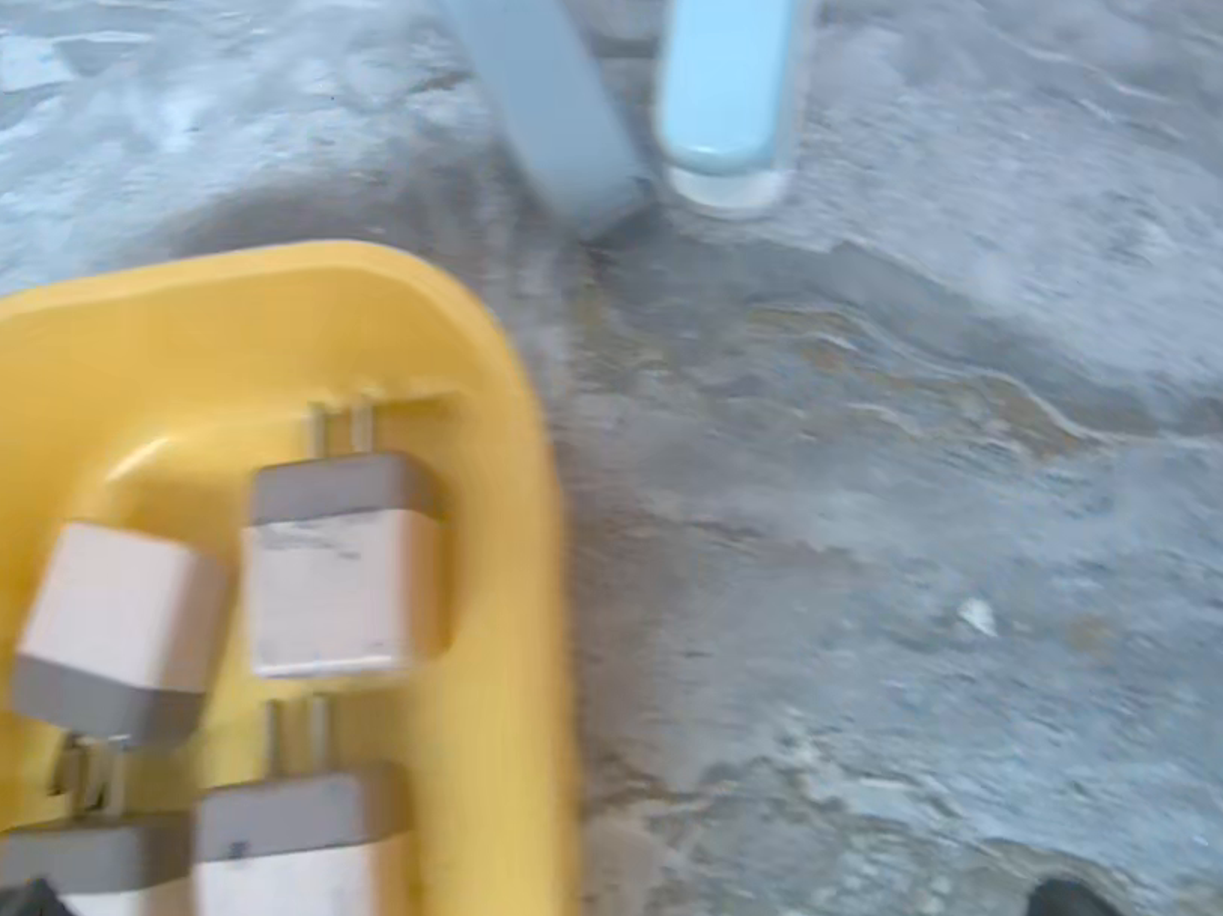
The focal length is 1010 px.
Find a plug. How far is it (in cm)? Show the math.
Pixel: (346, 513)
Opposite edges: (245, 540), (439, 537)
Span in pixels = sqrt((439 - 245)**2 + (540 - 537)**2) = 194 px
Physical span ~ 4.5 cm
Distance = focal length * physical span / span in pixels = 1010 * 4.5 / 194 = 23.4 cm
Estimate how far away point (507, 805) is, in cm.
23.1
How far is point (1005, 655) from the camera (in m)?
0.211
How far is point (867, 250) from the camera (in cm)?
24.3
